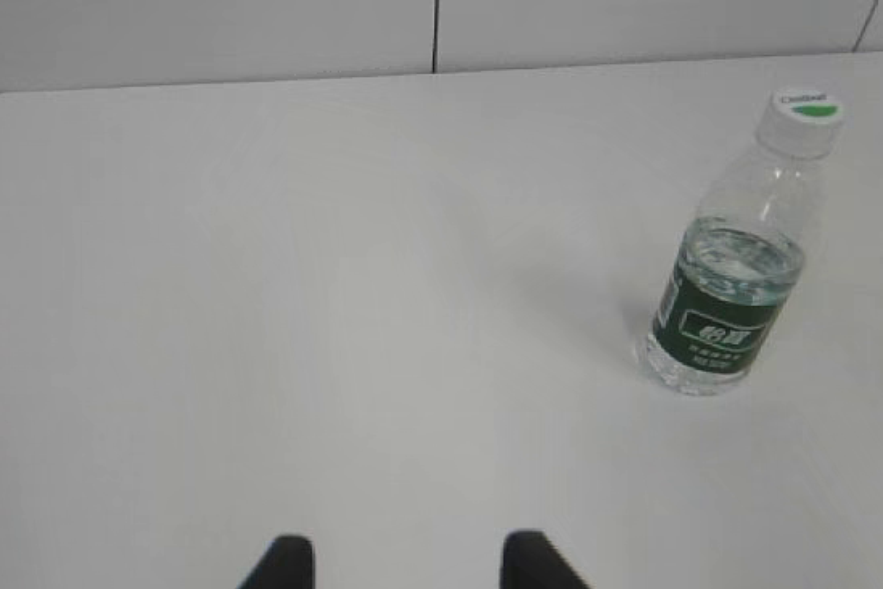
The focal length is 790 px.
I'm curious how wide the bottle is. Roughly is fine.
Answer: Approx. 0.06 m.
Estimate the actual length of the bottle. Roughly is fine.
Answer: Approx. 0.17 m.
